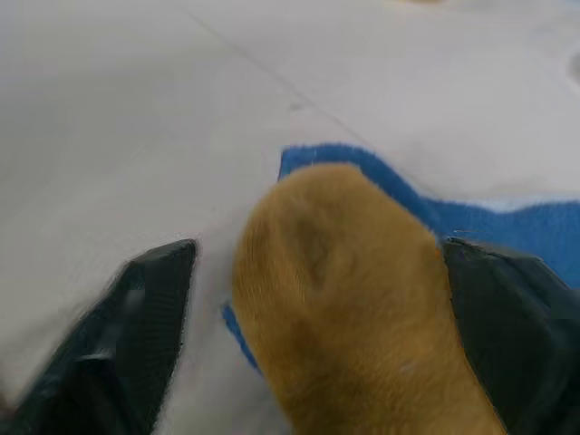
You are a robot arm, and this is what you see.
Measured from the camera, the spot at pixel (394,415) is 8.7 centimetres away.
Going straight from the spot at pixel (324,345) to the spot at pixel (250,52) covers 24.2 centimetres.
From the viewpoint of this photo, the spot at pixel (324,345) is 9.4 centimetres away.
Taking depth into account, the spot at pixel (372,253) and the spot at pixel (512,420) are 4.9 centimetres apart.
The actual distance between the spot at pixel (394,415) and the spot at pixel (292,280) is close to 4.3 centimetres.
